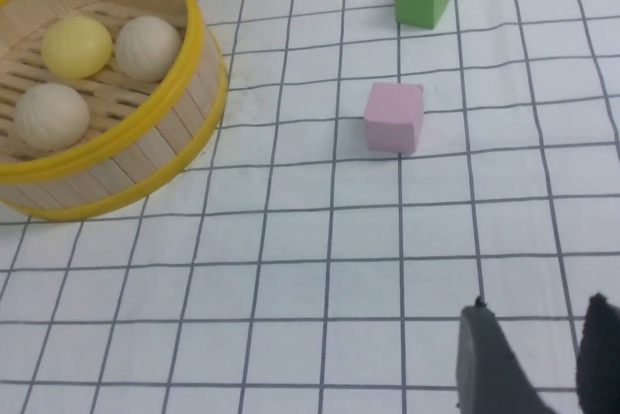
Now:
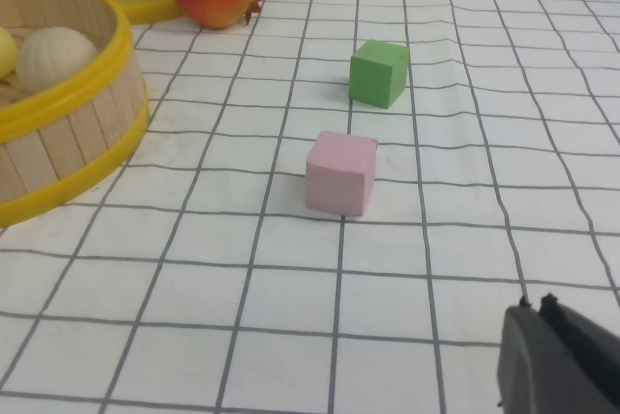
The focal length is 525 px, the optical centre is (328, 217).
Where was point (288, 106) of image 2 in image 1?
[342, 42]
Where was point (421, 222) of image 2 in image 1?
[466, 151]
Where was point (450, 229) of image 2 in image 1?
[490, 155]
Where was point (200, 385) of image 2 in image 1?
[311, 303]
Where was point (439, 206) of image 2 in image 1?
[481, 132]
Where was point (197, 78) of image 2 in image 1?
[257, 22]
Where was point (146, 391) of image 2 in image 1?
[276, 311]
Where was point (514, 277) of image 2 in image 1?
[544, 194]
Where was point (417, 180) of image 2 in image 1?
[462, 108]
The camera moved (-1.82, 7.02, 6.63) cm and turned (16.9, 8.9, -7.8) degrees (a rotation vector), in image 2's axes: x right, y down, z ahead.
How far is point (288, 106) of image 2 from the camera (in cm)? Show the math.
Match in image 1: (342, 42)
Lens distortion: small
Without the rotation = (342, 42) rotated by (-16.9, -8.9, 7.8) degrees = (273, 200)
Shift in y = 200 - 106 = 94 px
Pixels from centre = 200 - 217 = -17 px
Depth = (focal length * move down - pixels from centre * move ahead) / shift = (525 * 7.02 - (-17) * 6.63) / 94 = (3685.5 - (-112.71)) / 94 = 3798.21 / 94 = 40.4 cm
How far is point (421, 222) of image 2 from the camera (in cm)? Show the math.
Match in image 1: (466, 151)
Lens distortion: small
Without the rotation = (466, 151) rotated by (-16.9, -8.9, 7.8) degrees = (379, 320)
Shift in y = 320 - 222 = 98 px
Pixels from centre = 320 - 217 = 103 px
Depth = (focal length * move down - pixels from centre * move ahead) / shift = (525 * 7.02 - 103 * 6.63) / 98 = (3685.5 - 682.89) / 98 = 3002.61 / 98 = 30.6 cm
